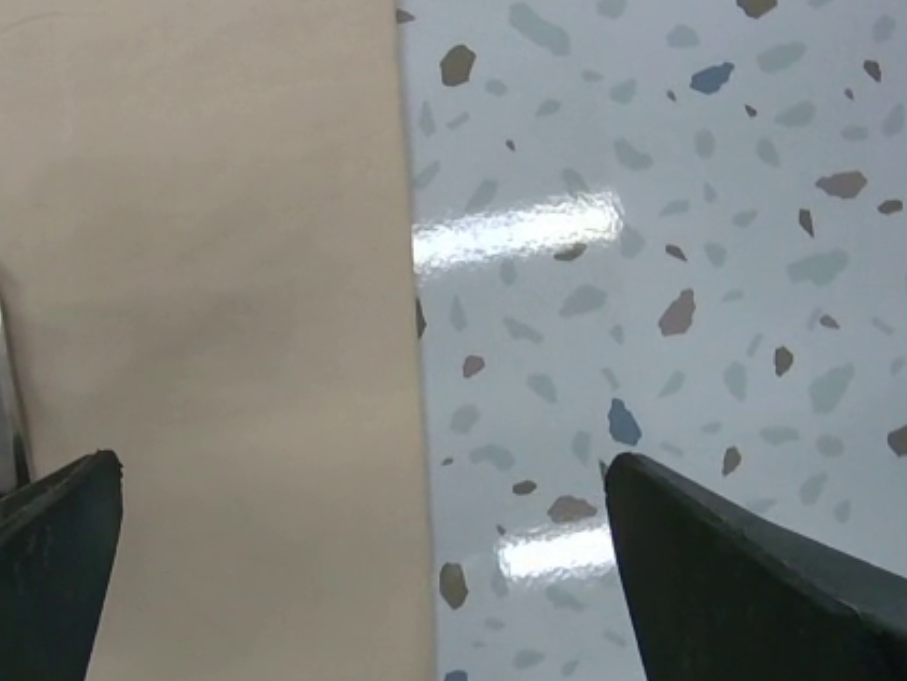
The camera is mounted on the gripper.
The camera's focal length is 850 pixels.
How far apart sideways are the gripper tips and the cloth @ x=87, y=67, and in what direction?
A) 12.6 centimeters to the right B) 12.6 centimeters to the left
B
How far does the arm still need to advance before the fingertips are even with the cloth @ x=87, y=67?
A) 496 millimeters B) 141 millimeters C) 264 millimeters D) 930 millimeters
C
